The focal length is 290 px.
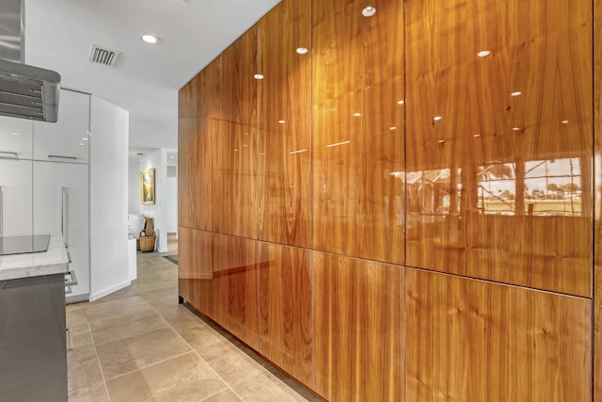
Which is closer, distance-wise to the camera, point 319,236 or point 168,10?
point 319,236

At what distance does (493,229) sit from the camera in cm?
108

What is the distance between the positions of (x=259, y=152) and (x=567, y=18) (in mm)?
1796

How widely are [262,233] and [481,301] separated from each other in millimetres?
1489

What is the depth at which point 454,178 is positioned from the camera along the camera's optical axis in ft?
3.88

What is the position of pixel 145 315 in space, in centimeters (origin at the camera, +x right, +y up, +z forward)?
(-175, -129, 330)

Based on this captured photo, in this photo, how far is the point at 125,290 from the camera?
14.0 ft

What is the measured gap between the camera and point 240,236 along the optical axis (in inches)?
98.4

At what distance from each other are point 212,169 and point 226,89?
2.55 feet

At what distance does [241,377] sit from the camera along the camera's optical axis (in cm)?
214

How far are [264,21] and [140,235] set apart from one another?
6.69m

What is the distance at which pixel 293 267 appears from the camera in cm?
197

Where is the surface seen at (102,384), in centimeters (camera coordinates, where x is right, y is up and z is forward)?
(-139, -128, 205)

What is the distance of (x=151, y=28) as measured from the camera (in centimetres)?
234

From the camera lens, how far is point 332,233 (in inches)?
66.7

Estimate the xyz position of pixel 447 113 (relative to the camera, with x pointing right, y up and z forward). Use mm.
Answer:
(601, 359, 1206)

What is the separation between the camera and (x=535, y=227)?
989mm

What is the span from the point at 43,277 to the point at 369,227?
5.17ft

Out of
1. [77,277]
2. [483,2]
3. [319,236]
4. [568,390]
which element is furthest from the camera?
[77,277]

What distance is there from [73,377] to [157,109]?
3517 mm

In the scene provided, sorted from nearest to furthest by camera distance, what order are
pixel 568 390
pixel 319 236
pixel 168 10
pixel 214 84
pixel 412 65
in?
pixel 568 390 → pixel 412 65 → pixel 319 236 → pixel 168 10 → pixel 214 84

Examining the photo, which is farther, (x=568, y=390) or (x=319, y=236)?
(x=319, y=236)

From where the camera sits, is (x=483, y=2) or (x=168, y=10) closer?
(x=483, y=2)
